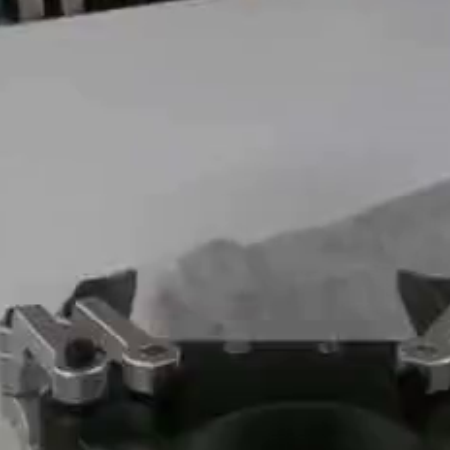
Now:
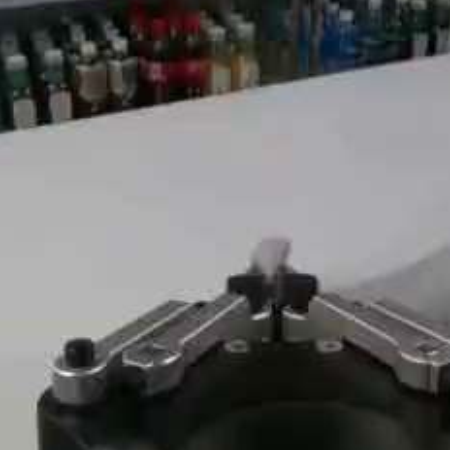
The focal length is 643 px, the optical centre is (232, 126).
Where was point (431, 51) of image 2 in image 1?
out of view
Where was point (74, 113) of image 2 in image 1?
[86, 0]
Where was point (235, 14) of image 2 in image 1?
out of view
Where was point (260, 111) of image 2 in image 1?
[380, 5]
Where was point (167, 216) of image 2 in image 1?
[297, 152]
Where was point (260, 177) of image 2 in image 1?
[409, 97]
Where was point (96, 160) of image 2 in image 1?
[175, 64]
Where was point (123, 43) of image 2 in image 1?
out of view
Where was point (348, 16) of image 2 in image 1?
out of view
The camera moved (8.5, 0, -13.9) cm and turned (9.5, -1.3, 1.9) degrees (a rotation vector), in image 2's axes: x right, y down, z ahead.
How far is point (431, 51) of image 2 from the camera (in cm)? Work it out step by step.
In image 1: out of view, so can't triangulate
Depth by eye ≈ 166.4 cm
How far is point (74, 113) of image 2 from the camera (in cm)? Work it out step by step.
In image 1: (86, 0)
Lens distortion: small
With the camera's turn undone = (86, 0) rotated by (-9.5, 1.3, -1.9) degrees = (101, 113)
Shift in x = 101 − 74 = 27 px
Pixels from centre = 101 − 232 = -131 px
Depth = (focal length × move right − pixels from centre × move ahead) ÷ shift = (643 × 8.5 − (-131) × (-13.9)) ÷ 27 = (5465.5 − 1820.9) ÷ 27 = 3644.6 ÷ 27 = 135.0 cm
